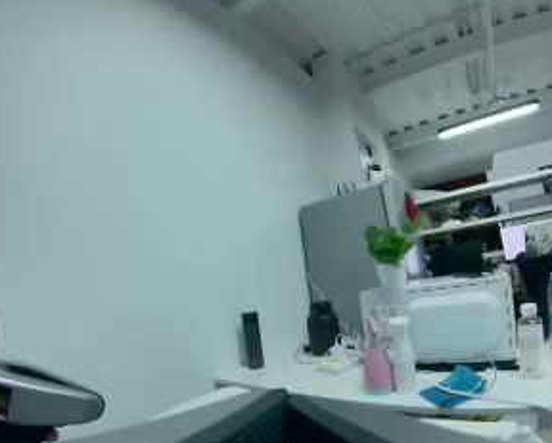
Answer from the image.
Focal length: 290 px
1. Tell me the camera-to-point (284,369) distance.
approx. 97.4 cm
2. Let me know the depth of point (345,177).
approx. 202.4 cm
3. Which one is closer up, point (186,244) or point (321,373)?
point (321,373)
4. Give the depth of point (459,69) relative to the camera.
approx. 248.3 cm
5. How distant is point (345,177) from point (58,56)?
approx. 176.5 cm
